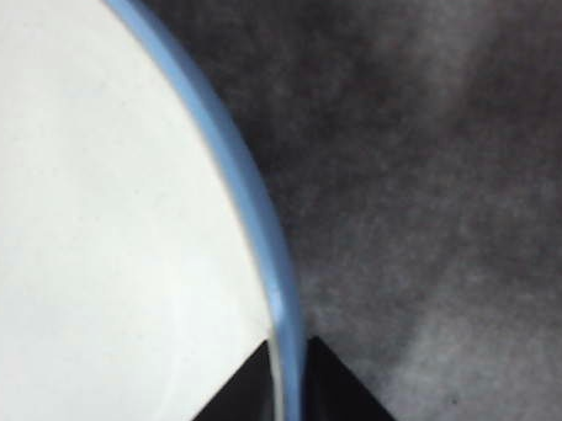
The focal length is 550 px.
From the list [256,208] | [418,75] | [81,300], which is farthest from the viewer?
[81,300]

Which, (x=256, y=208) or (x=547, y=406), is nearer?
(x=256, y=208)

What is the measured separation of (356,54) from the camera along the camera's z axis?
12.4 cm

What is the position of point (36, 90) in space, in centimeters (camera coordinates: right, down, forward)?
(-6.5, -3.2, 15.1)

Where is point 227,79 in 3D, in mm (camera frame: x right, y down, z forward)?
(-13, -33, 140)

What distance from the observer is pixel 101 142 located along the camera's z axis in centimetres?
14.8

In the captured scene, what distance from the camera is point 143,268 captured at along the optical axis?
0.513 ft

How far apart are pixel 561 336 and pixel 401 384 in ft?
0.138

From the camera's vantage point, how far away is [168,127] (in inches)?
5.32

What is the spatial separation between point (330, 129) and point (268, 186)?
0.023 m

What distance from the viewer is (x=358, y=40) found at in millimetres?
123

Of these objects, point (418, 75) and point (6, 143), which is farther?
point (6, 143)

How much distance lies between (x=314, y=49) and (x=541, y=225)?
0.063 metres

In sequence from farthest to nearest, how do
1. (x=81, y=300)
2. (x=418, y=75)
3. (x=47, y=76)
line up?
(x=81, y=300) > (x=47, y=76) > (x=418, y=75)

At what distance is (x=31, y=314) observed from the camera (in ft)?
0.587

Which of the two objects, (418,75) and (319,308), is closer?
(418,75)

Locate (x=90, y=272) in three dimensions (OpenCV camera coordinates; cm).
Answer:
(-5.6, 1.8, 16.5)

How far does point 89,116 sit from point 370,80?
2.88 inches

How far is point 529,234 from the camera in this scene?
0.394 ft

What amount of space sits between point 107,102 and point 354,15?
65mm

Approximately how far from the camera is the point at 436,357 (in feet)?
0.455

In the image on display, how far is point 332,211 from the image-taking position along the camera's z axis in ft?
0.455

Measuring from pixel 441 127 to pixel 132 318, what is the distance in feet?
0.335
